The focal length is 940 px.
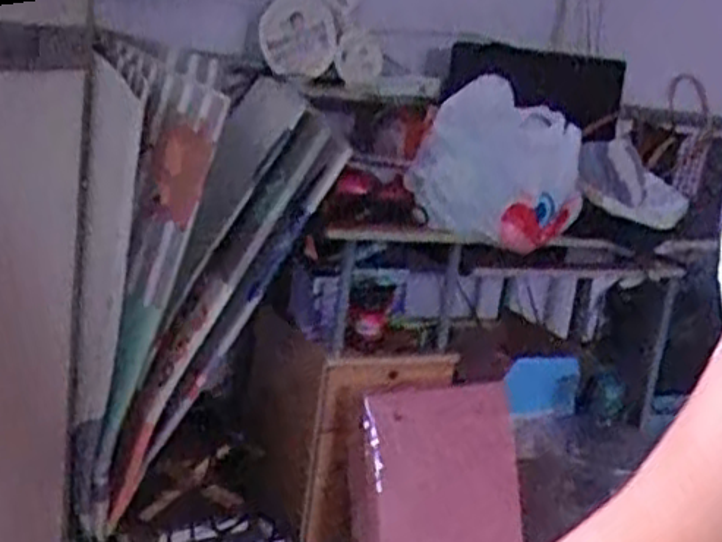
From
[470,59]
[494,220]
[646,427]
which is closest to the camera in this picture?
[494,220]

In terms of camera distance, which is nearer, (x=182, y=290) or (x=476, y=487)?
(x=182, y=290)

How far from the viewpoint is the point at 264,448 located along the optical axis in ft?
5.976

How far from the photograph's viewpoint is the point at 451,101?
1855 millimetres

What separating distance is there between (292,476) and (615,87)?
106.5cm

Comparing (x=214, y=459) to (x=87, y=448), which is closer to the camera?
(x=87, y=448)

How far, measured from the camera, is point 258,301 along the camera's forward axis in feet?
5.421

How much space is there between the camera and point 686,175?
6.580ft

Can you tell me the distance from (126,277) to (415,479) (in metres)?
0.755

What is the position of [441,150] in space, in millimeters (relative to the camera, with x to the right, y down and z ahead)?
(154, -232, 1818)

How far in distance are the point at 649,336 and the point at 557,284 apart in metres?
0.306

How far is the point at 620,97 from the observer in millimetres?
2034

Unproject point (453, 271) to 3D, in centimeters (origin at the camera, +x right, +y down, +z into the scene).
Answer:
(17.1, 0.1, 176.4)

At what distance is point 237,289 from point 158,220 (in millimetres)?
232

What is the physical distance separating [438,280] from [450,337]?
140 mm

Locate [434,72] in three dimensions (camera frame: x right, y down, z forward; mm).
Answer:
(149, -405, 1932)

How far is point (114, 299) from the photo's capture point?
1.474 meters

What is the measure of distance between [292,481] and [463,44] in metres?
0.958

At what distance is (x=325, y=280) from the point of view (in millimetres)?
1712

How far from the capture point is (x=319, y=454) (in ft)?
5.572

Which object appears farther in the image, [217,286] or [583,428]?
[583,428]

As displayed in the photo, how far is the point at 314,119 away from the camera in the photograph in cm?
163.8

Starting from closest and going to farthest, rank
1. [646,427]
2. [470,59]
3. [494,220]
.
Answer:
[494,220] < [470,59] < [646,427]
